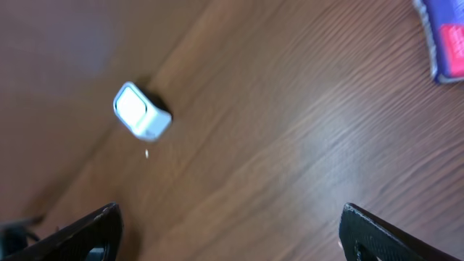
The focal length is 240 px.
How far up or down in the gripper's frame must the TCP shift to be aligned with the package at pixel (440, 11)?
0.084m up.
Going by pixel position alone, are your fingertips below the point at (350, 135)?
Yes.
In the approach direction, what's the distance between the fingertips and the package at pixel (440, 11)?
0.273m.
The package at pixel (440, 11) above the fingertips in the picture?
Yes.
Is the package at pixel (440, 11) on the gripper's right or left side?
Right.
